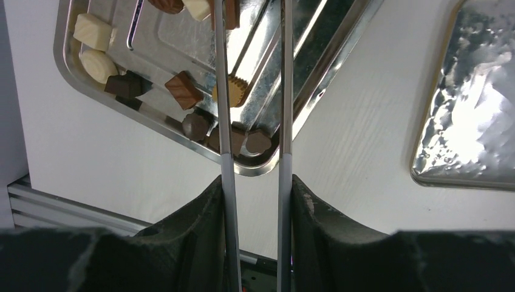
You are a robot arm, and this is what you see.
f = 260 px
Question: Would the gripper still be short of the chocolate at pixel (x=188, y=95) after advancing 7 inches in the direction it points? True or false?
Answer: false

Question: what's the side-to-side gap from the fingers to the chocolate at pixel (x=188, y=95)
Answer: left 2.7 inches

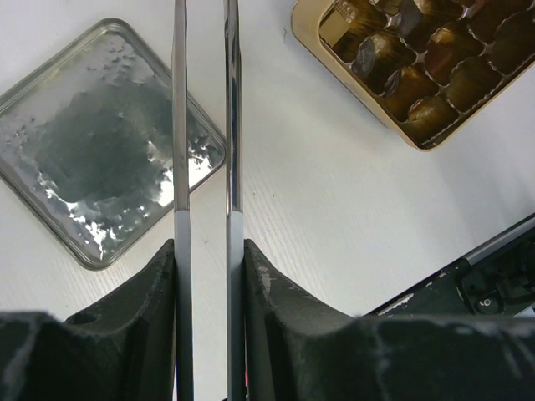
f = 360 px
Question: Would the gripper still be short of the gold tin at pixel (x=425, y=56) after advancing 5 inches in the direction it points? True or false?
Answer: true

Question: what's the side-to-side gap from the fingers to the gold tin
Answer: right 8.5 inches

